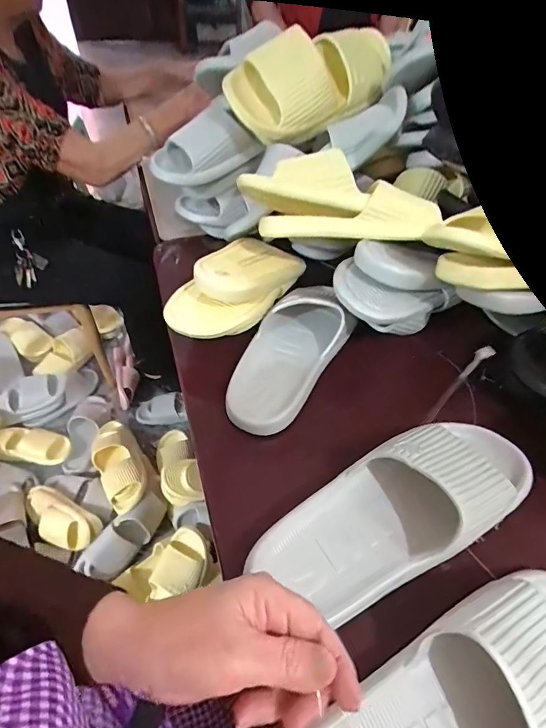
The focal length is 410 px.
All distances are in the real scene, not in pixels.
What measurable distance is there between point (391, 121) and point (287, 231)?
0.247 m

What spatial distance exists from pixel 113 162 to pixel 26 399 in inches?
33.00

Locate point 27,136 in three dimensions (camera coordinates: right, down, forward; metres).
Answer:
(-0.468, -0.433, 0.781)

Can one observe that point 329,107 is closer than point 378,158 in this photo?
Yes

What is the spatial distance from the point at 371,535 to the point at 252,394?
0.186 metres

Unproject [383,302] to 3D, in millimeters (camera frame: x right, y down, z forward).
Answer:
(126, -71, 472)

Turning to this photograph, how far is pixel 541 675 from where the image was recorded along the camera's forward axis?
10.32 inches

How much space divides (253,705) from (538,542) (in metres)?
0.297

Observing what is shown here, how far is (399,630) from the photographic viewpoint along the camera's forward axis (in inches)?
12.77

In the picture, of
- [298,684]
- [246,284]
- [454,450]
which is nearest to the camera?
[298,684]

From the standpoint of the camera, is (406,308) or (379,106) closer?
(406,308)

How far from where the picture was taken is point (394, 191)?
48.3 centimetres

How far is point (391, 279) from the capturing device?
47.7cm

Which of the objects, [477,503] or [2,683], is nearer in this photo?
[2,683]

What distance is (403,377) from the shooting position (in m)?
0.538

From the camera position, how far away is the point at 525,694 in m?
0.247

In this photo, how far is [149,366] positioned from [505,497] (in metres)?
1.172

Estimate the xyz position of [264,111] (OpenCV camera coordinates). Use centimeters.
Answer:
(-1.1, -33.6, 54.6)

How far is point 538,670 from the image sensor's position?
10.39 inches

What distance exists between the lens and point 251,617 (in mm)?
230

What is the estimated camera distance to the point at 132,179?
157.4cm

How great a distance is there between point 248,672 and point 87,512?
39.29 inches

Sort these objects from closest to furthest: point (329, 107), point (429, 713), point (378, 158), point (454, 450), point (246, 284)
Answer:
point (429, 713) → point (454, 450) → point (246, 284) → point (329, 107) → point (378, 158)
